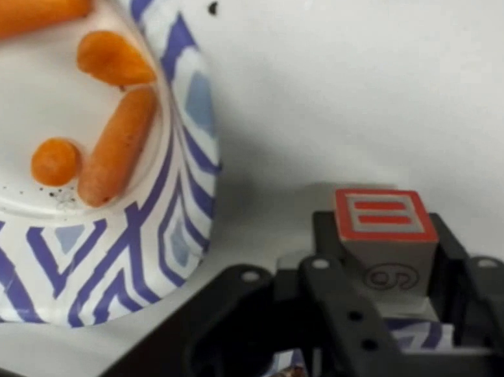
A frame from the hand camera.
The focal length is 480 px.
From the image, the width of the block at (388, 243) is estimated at 0.026 m.
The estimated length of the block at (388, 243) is 0.041 m.
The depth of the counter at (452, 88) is 0.154 m.
